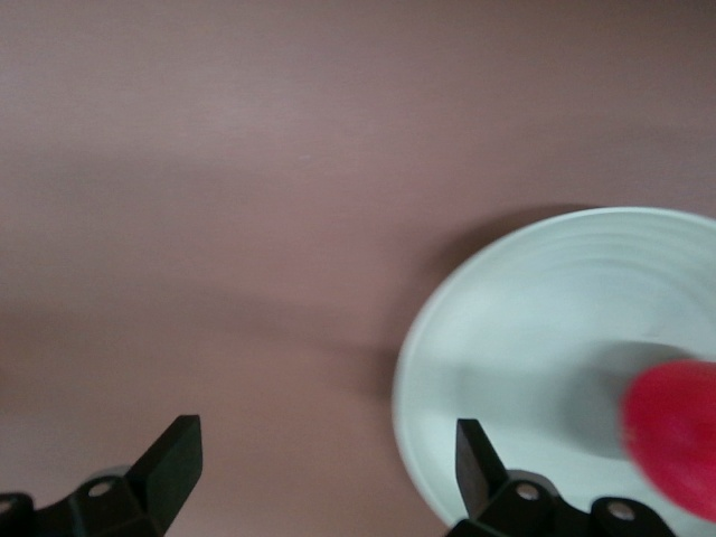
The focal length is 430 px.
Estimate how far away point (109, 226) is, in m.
0.287
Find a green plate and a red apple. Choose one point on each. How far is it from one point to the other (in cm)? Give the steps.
Green plate: at (527, 326), depth ≈ 25.2 cm
Red apple: at (671, 431), depth ≈ 20.3 cm
Offset across the image ≈ 6.7 cm
Depth offset = 25.2 − 20.3 = 4.9 cm
Straight-line distance = √(offset across the image² + depth offset²) = √(6.7² + 4.9²) = 8.3 cm
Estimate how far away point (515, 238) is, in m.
0.226
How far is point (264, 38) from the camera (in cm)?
24.8
